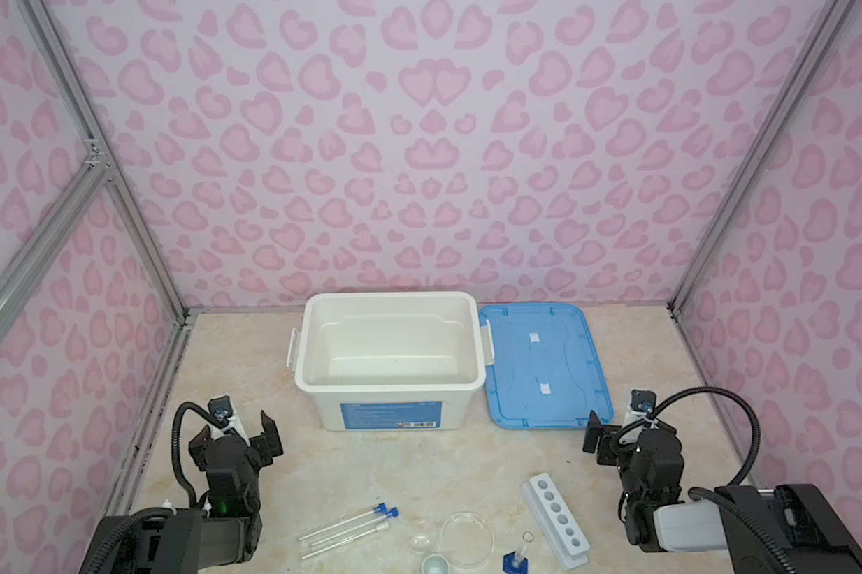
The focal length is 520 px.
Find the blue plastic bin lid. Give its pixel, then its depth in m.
(544, 353), 1.136 m
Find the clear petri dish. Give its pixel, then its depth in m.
(467, 538), 0.888 m
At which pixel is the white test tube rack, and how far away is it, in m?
(564, 539), 0.839 m
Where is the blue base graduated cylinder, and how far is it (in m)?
(515, 565), 0.850 m
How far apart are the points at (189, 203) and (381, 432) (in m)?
0.601
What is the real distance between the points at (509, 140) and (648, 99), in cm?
24.1
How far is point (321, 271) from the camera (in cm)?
119.3
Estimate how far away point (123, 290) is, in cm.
104.8
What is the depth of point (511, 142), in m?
0.968
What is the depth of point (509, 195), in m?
1.048
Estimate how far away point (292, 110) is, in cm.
92.0
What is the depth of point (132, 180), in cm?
100.4
